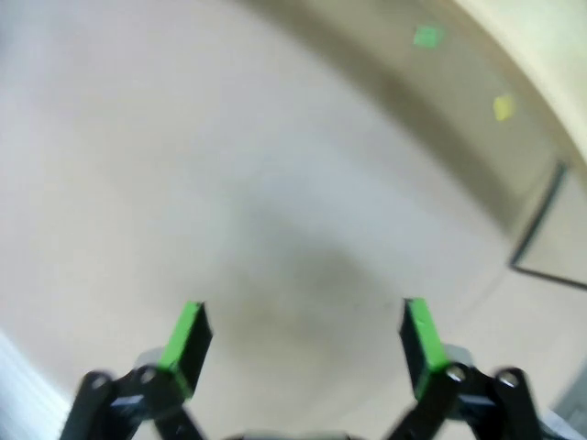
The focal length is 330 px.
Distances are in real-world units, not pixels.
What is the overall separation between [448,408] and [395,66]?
0.26 metres

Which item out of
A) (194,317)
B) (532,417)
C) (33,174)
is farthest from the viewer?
(33,174)

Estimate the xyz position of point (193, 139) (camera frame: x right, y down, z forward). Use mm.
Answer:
(-79, -70, 253)

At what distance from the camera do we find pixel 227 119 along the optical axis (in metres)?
0.25

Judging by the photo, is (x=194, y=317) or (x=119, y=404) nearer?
(x=119, y=404)

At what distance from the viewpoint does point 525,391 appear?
0.07 meters

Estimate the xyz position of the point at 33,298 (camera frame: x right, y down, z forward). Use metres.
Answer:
(-0.263, 0.073, 0.258)

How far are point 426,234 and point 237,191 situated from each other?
0.16 metres

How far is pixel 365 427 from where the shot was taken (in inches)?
10.79

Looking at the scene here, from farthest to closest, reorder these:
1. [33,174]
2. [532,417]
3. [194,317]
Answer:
1. [33,174]
2. [194,317]
3. [532,417]

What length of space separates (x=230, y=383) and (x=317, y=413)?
8.5cm

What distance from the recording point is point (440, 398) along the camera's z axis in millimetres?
78

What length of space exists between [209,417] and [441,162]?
312mm

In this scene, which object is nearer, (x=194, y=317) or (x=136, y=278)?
(x=194, y=317)

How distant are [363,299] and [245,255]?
10.3 cm

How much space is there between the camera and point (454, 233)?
0.865ft

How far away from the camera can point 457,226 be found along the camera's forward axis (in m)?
0.26

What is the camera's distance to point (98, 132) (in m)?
0.25

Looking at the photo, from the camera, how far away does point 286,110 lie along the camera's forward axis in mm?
253

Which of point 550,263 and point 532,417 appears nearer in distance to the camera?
point 532,417

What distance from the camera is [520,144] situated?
261 millimetres

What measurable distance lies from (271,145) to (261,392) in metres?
0.21

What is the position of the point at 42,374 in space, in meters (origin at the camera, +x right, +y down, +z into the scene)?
(-0.274, 0.162, 0.262)
